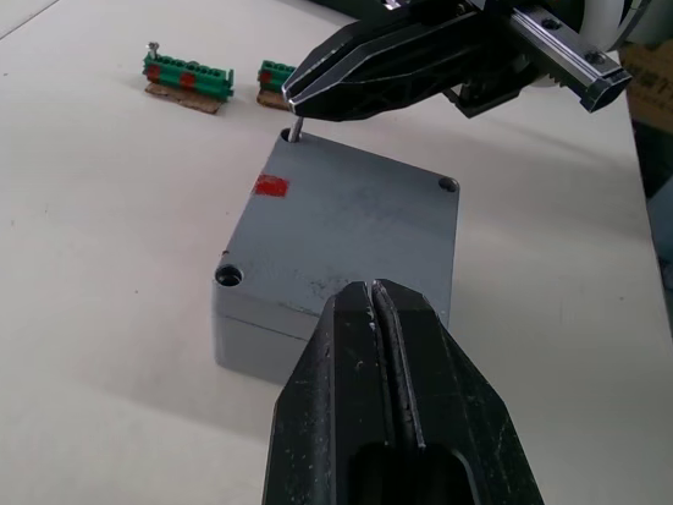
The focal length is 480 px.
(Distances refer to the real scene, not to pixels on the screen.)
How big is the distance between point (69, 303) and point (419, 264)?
134mm

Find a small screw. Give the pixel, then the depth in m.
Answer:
(296,133), 0.177 m

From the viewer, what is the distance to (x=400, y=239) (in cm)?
16.3

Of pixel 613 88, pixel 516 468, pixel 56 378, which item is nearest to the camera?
pixel 516 468

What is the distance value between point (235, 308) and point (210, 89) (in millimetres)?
165

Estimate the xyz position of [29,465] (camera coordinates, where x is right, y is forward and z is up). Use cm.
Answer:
(-9.7, 14.8, -6.7)

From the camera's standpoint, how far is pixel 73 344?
17.4cm

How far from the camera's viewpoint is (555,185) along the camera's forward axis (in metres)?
0.294

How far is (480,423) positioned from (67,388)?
15.4cm

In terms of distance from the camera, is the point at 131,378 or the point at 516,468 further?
the point at 131,378

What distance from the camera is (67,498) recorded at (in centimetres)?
14.5

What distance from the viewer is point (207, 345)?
0.608 ft

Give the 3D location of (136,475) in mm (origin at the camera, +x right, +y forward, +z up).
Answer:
(-65, 153, -72)

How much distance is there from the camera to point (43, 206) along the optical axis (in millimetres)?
207

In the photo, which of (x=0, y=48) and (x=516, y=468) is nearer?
(x=516, y=468)

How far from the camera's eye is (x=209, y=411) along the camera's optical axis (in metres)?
0.171

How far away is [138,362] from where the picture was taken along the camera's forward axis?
175 mm
